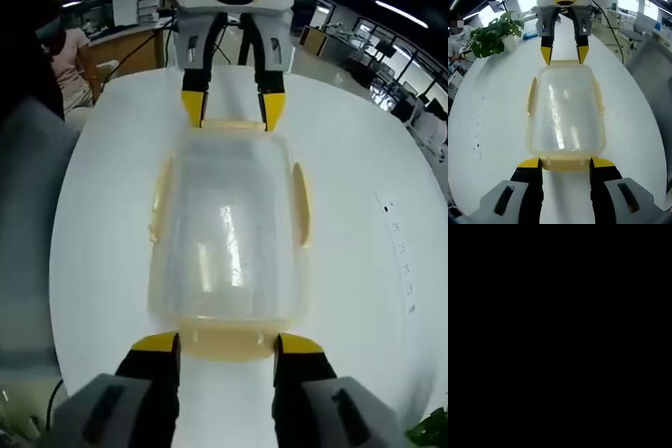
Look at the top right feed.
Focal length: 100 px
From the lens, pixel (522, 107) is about 10.9 inches away.
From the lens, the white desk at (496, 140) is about 9.7 inches away.
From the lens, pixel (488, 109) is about 12.1 inches away.
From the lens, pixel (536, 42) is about 18.5 inches away.
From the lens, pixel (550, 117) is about 7.8 inches away.
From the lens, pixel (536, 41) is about 18.8 inches away.
